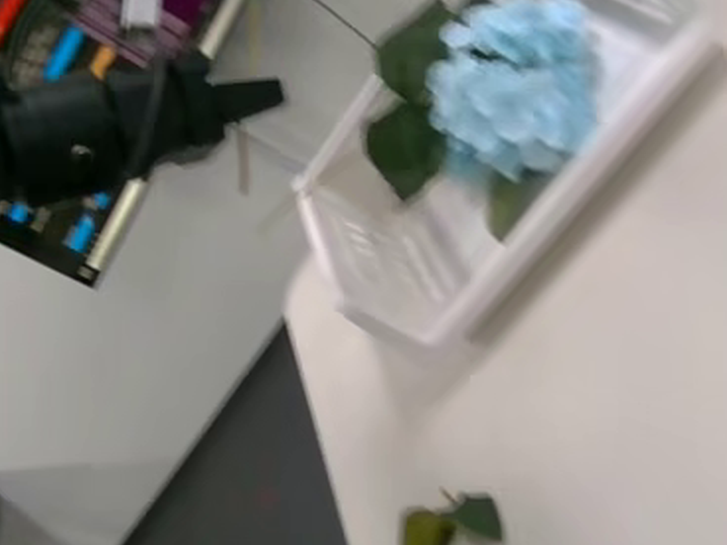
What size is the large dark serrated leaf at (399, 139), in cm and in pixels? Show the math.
Actual size ≈ 7.5 cm
Opposite edges: (383, 116), (427, 179)
Apparent size = √((427 − 383)² + (179 − 116)²) = 77 px
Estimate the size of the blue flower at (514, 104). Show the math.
Actual size ≈ 14.3 cm
Opposite edges: (504, 5), (522, 174)
Apparent size = √((522 − 504)² + (174 − 5)²) = 170 px
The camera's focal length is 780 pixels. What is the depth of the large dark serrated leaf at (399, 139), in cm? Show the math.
Distance = focal length × actual size ÷ apparent size = 780 × 7.5 ÷ 77 = 76.0 cm
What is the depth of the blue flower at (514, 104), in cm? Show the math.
Distance = focal length × actual size ÷ apparent size = 780 × 14.3 ÷ 170 = 65.6 cm
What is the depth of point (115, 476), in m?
2.982
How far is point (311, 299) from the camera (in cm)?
98.6
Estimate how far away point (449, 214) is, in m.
0.770
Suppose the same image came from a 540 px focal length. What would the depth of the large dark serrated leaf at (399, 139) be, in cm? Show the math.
Distance = focal length × actual size ÷ apparent size = 540 × 7.5 ÷ 77 = 52.6 cm
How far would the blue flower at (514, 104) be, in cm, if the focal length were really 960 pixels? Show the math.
Distance = focal length × actual size ÷ apparent size = 960 × 14.3 ÷ 170 = 80.8 cm
